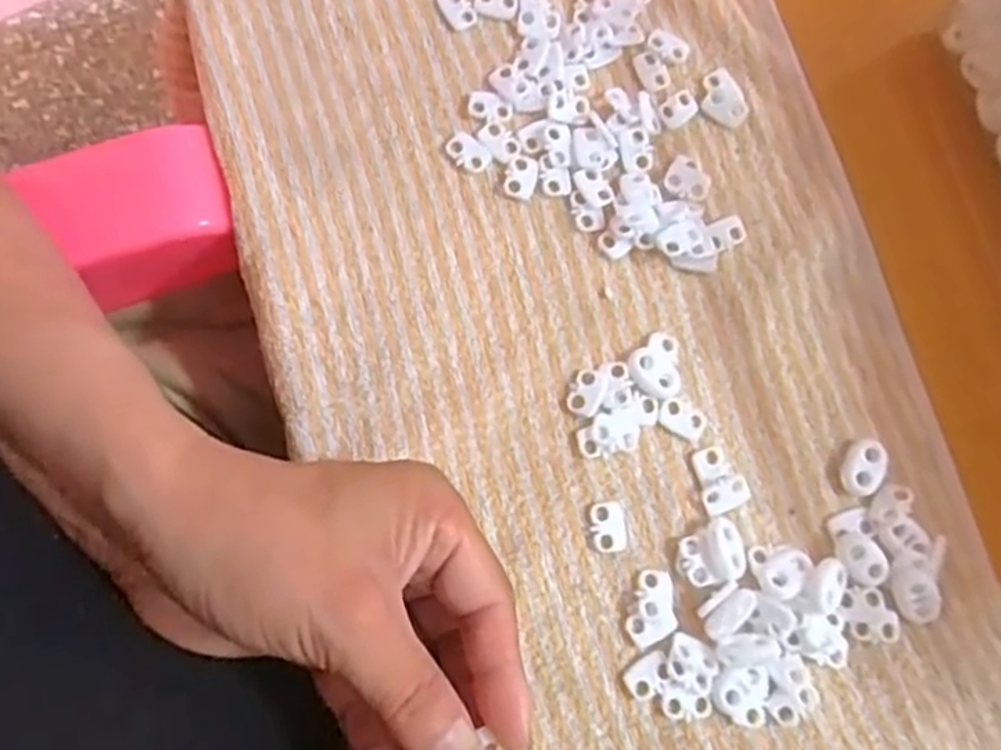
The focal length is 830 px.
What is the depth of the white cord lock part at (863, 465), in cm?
32.3
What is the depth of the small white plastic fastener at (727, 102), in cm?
35.2
